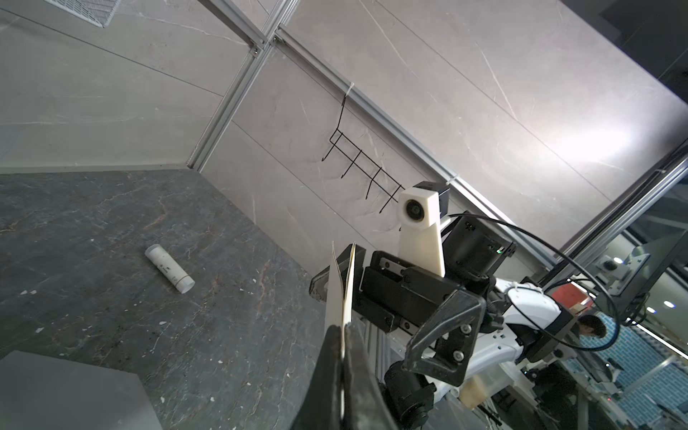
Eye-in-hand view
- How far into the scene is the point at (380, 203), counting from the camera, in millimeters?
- The point at (380, 203) sits about 731 millimeters away.
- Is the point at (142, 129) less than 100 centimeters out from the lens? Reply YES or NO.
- YES
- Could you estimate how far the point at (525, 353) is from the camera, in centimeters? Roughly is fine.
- Maybe 45 centimeters.
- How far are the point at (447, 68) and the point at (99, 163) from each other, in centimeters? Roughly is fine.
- Around 87 centimeters, point to point.
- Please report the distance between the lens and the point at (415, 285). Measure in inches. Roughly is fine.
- Roughly 9 inches from the viewpoint.
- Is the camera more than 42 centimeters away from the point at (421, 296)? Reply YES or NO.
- NO
